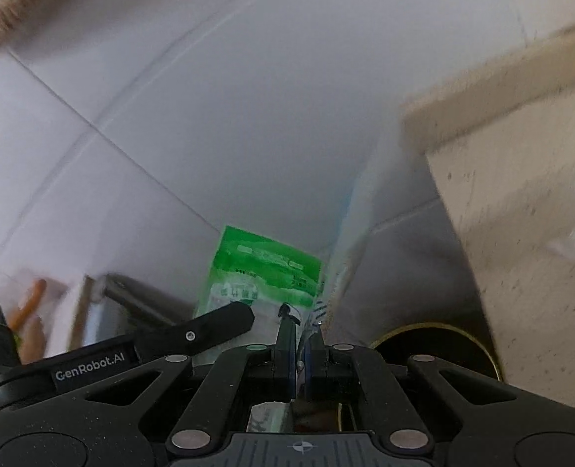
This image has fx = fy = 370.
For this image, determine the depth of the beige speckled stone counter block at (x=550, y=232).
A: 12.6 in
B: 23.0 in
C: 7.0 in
C
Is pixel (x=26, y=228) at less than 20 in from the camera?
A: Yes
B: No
A
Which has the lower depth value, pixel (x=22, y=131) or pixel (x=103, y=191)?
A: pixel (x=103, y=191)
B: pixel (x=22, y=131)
B
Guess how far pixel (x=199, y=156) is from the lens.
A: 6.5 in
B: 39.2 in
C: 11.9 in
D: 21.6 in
C
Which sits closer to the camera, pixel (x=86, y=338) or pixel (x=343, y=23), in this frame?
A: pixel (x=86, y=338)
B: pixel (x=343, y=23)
B
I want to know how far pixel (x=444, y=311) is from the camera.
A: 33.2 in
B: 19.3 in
B
